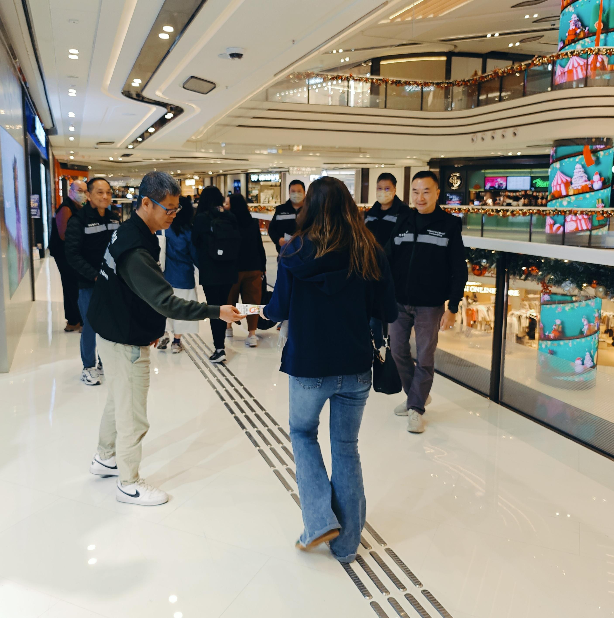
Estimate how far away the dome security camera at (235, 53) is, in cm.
724.6
